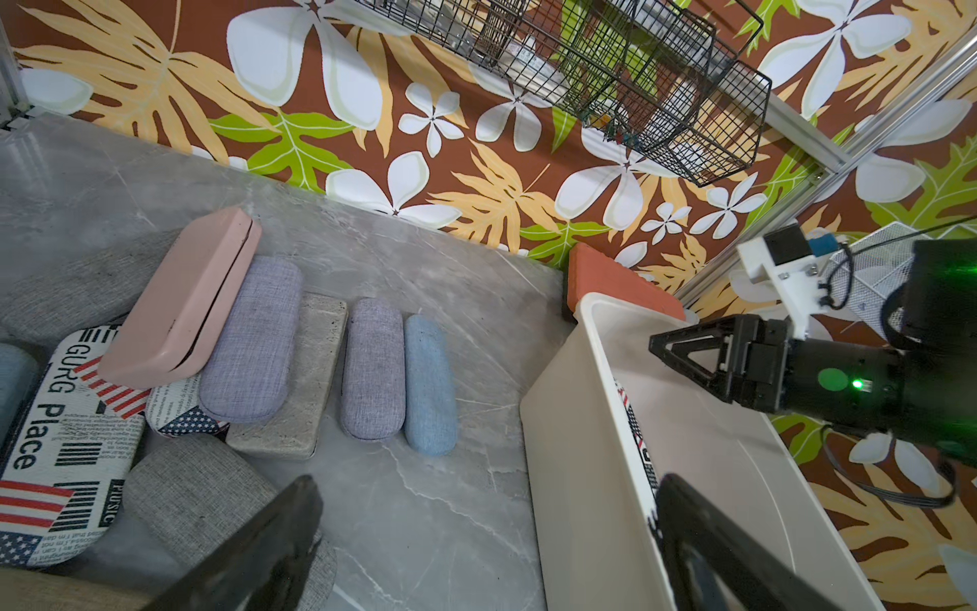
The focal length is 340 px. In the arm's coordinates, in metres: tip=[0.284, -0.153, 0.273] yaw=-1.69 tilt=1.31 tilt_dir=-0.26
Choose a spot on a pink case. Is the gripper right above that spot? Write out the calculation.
Pink case: at (161, 349)
Going straight down, the gripper lands: below the picture
Offset right in the picture: about -0.167 m
Offset up in the picture: about 0.122 m
Picture right, in the arm's axes = (cos(yaw), sin(yaw)) = (cos(-1.69), sin(-1.69)) = (-0.119, -0.993)
Picture up, in the arm's axes = (-sin(yaw), cos(yaw)) = (0.993, -0.119)
Move = offset right * picture right + offset up * picture up = -0.167 * (-0.119, -0.993) + 0.122 * (0.993, -0.119) = (0.141, 0.151) m
New position = tip + move = (0.284, -0.153) + (0.141, 0.151) = (0.425, -0.002) m
Distance to move = sqrt(0.141^2 + 0.151^2) = 0.207 m
Lined up (within 0.02 m)? 0.207 >= 0.02, so no
